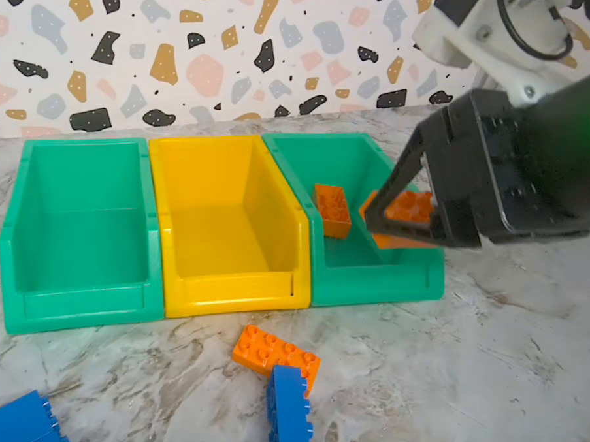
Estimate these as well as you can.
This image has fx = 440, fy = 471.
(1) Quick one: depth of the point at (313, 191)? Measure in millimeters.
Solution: 518 mm or so.
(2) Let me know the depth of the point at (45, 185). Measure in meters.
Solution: Around 0.401 m.
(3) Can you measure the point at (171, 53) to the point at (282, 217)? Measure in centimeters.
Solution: 32.9 cm
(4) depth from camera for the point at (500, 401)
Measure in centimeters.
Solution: Around 38.4 cm.
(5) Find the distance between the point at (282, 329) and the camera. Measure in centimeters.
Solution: The point at (282, 329) sits about 38.1 cm away.
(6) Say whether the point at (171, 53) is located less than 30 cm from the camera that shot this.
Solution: No
